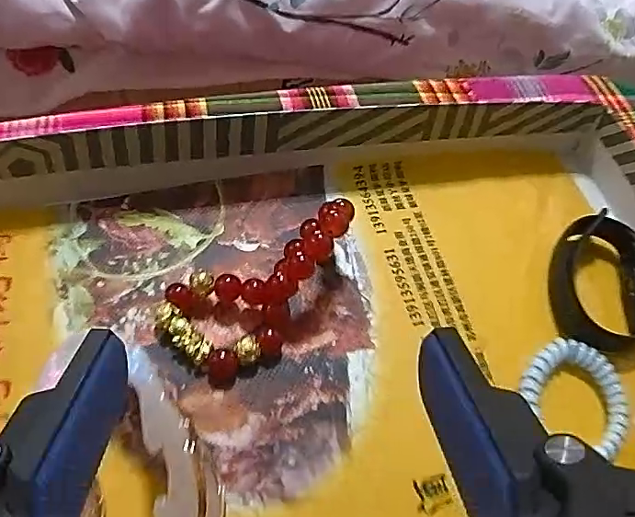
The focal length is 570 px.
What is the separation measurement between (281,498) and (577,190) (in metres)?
0.208

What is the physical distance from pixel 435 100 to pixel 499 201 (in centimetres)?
5.7

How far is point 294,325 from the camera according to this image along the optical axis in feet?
0.668

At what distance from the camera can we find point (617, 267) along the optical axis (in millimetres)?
247

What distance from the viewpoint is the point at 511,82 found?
0.310 meters

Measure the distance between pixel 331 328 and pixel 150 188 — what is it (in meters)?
0.093

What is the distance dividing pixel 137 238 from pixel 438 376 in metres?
0.140

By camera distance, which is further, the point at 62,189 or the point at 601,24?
the point at 601,24

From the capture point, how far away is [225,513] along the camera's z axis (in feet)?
0.533

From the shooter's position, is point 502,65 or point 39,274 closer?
point 39,274

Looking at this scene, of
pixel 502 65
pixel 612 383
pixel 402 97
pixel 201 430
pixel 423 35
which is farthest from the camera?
pixel 502 65

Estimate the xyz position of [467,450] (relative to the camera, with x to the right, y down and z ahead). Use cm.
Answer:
(2.7, 3.5, 9.6)

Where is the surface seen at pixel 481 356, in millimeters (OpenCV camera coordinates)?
(63, 38, 209)

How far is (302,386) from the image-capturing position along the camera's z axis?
191mm

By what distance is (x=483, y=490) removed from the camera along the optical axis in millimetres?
87

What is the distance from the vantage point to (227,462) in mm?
173

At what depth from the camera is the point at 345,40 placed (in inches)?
18.74
